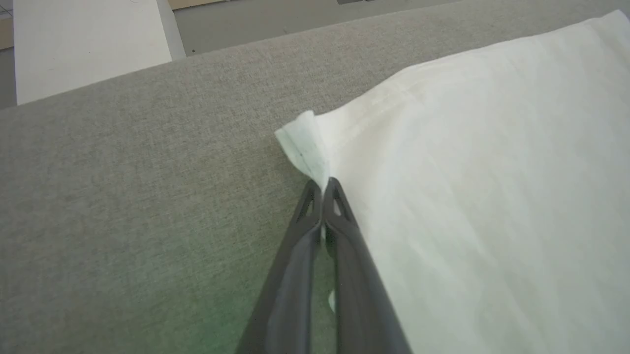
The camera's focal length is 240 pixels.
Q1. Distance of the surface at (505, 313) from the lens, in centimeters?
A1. 10.1 cm

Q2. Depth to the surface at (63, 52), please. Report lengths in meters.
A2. 0.352 m

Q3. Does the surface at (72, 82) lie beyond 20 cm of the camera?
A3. yes

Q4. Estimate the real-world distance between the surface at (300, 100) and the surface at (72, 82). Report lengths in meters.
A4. 0.420 m

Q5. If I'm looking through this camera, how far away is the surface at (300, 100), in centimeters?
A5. 12.9 cm

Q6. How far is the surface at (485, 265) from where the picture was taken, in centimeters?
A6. 10.7 cm

